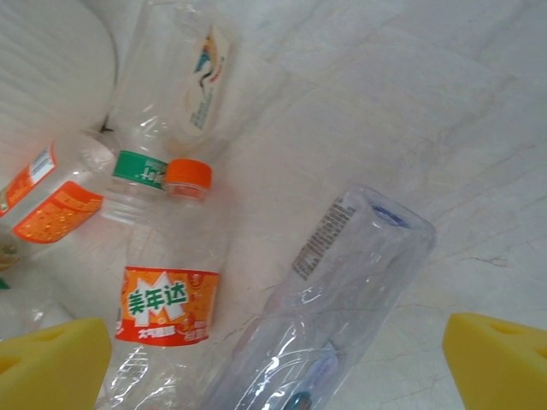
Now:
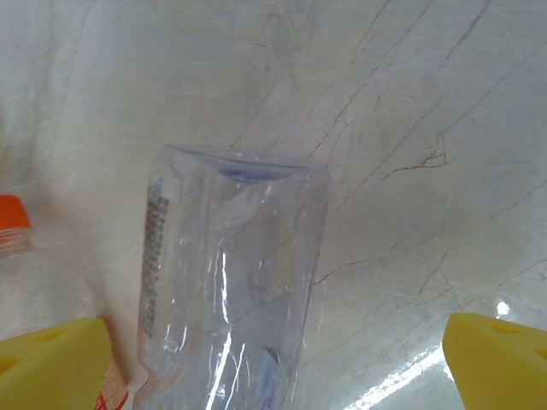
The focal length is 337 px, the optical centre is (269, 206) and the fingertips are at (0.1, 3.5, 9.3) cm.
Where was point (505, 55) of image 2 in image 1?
out of view
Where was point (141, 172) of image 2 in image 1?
[297, 191]
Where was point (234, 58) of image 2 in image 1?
[393, 152]
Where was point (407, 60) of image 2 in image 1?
[501, 197]
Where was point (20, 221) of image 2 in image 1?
[206, 184]
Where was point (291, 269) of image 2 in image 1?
[381, 293]
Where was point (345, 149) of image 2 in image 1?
[443, 232]
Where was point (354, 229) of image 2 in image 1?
[429, 283]
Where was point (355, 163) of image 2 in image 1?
[445, 243]
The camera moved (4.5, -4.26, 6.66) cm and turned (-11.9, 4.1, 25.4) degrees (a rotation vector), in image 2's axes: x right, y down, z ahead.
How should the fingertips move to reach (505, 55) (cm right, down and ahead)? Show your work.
In image 1: out of view, so can't triangulate
Depth by eye ≈ 10.1 cm
Right of the camera = (x - centre x) × depth / focal length = (505 - 269) × 10.1 / 337 = 7.1 cm
Down from the camera = (y - centre y) × depth / focal length = (55 - 206) × 10.1 / 337 = -4.5 cm
Offset = (right, down, depth) - fingertips = (7.1, -4.5, 10.1) - (0.1, 3.5, 9.3) = (7.0, -8.0, 0.8) cm
Between the fingers? no
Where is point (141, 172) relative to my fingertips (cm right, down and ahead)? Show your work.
In image 1: (297, 191)
Lens distortion: small
Corrected for the turn = (297, 191) rotated by (11.9, -4.1, -25.4) degrees = (249, 116)
Parallax in x = 249 - 141 = 108 px
Pixels from centre = 249 - 269 = -20 px
Depth = (focal length × move right - pixels from centre × move ahead) / parallax = (337 × 4.5 - (-20) × 6.66) / 108 = (1516.5 - (-133.2)) / 108 = 1649.7 / 108 = 15.3 cm
Right of the camera = (x - centre x) × depth / focal length = (141 - 269) × 15.3 / 337 = -5.8 cm
Down from the camera = (y - centre y) × depth / focal length = (172 - 206) × 15.3 / 337 = -1.5 cm
Offset = (right, down, depth) - fingertips = (-5.8, -1.5, 15.3) - (0.1, 3.5, 9.3) = (-5.9, -5.0, 6.0) cm
Between the fingers? no
